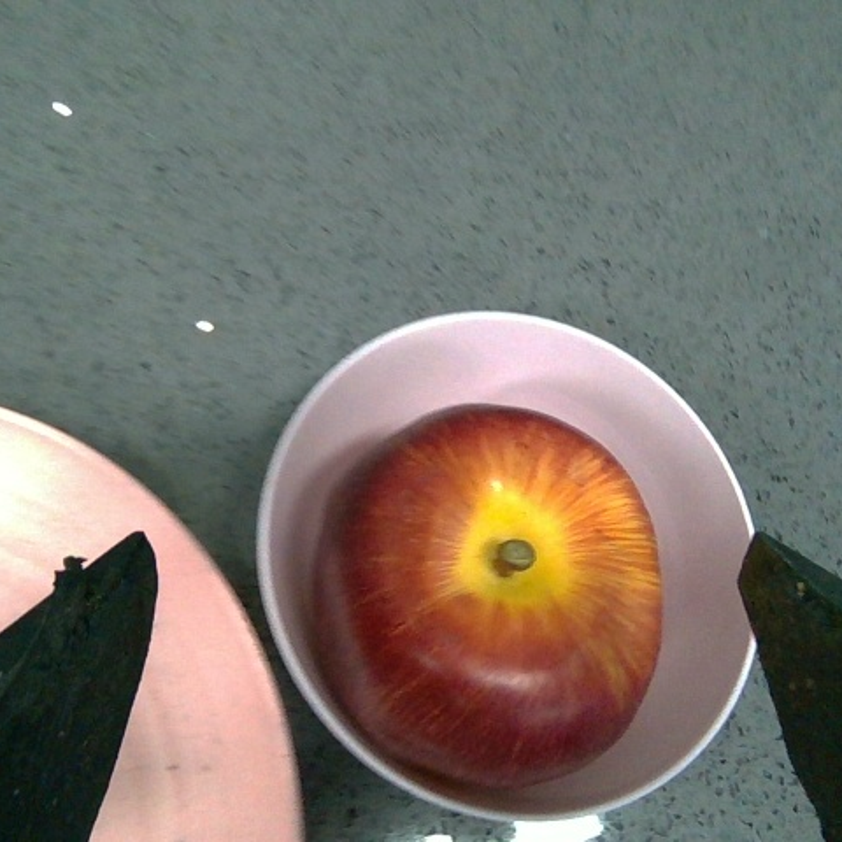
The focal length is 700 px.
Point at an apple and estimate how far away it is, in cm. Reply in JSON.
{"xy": [488, 586], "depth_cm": 13.3}
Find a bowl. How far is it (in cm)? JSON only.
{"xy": [456, 358], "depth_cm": 19.4}
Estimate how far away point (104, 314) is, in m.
0.222
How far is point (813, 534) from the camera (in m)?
0.222
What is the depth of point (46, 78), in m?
0.260
